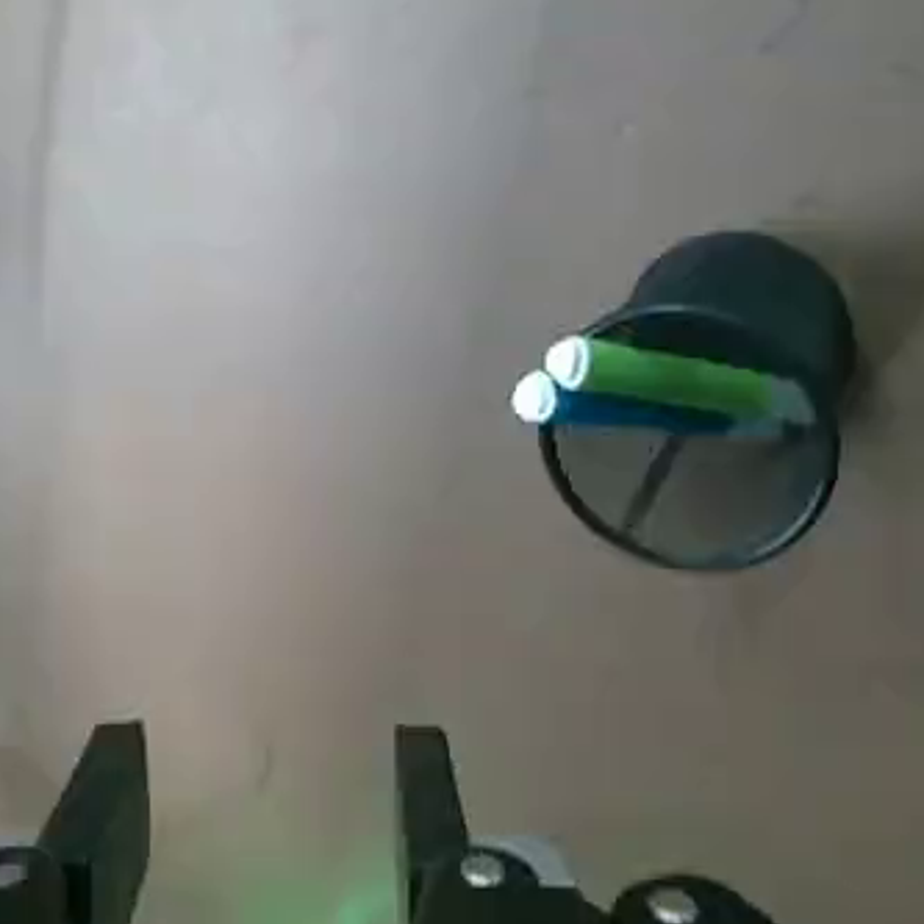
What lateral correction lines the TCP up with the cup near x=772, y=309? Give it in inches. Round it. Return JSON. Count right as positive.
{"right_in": 6}
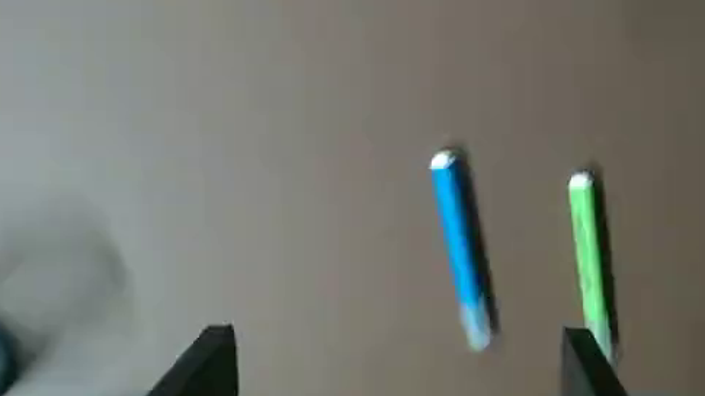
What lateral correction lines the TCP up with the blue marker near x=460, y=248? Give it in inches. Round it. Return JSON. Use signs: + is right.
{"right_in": 1}
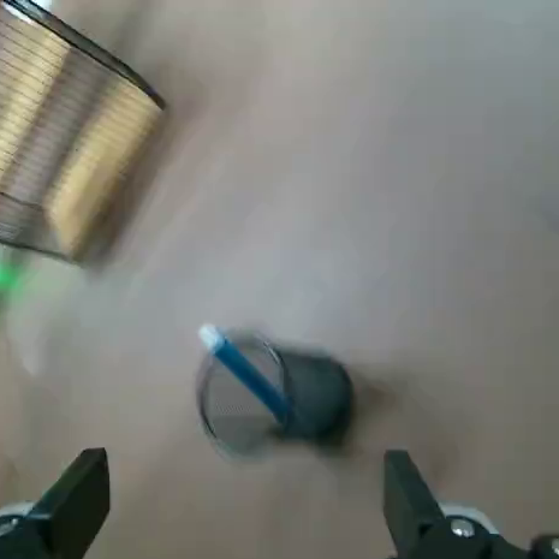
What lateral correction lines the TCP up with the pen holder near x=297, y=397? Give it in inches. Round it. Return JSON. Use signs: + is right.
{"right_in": 1}
